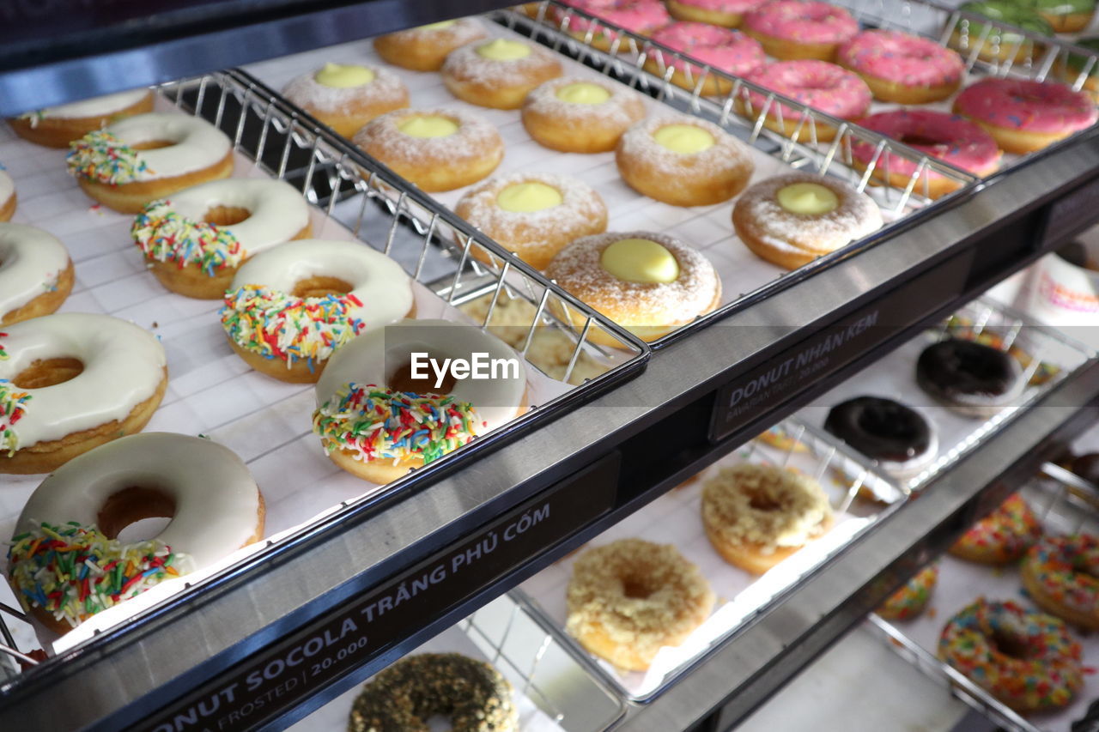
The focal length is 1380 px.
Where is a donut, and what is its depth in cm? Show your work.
Position in the image: (120, 502)
Edges: (10, 577), (247, 469)
Span in pixels = √((247 - 10)² + (577 - 469)²) = 260 px
True span ≈ 10.2 cm
Distance from the camera = focal length · true span / span in pixels = 1380 · 10.2 / 260 = 54.1 cm
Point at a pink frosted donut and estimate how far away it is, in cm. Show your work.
Position in the image: (930, 142)
Edges: (854, 143), (999, 152)
Span in pixels = √((999 - 854)² + (152 - 143)²) = 145 px
True span ≈ 8.5 cm
Distance from the camera = focal length · true span / span in pixels = 1380 · 8.5 / 145 = 80.9 cm
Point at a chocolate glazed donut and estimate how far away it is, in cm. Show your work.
Position in the image: (969, 376)
Edges: (915, 364), (1023, 390)
Span in pixels = √((1023 - 915)² + (390 - 364)²) = 111 px
True span ≈ 7.6 cm
Distance from the camera = focal length · true span / span in pixels = 1380 · 7.6 / 111 = 94.5 cm
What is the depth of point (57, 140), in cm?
77.3
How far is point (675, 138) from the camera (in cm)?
79.1
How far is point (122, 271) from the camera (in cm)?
69.4
